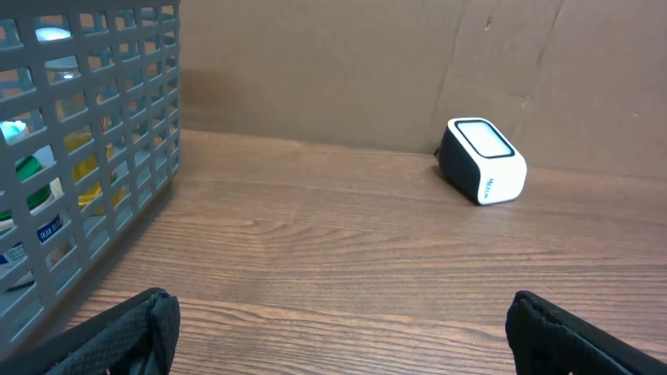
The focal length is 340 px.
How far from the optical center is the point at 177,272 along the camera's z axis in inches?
12.64

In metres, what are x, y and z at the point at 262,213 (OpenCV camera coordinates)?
(-0.089, 0.031, 0.418)

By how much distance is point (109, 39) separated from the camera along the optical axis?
0.236m

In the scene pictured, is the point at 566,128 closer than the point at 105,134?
No

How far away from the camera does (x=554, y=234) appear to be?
43.9 cm

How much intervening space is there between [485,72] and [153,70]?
19.29 inches

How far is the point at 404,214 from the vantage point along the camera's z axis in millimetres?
447

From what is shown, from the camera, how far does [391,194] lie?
0.489 metres

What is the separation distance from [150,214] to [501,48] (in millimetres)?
564

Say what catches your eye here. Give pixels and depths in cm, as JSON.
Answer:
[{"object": "scanner", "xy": [480, 159], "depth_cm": 46.5}]

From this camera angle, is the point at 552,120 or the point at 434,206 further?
the point at 552,120

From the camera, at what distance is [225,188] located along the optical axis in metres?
0.460

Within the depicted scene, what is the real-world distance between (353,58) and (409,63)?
0.300 ft

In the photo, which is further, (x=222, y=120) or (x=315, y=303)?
(x=222, y=120)

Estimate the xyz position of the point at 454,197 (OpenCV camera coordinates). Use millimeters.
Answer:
(177, 13, 498)

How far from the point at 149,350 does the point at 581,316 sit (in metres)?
0.380

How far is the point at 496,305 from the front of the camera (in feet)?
1.066

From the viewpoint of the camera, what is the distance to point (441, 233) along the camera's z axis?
41.7 cm
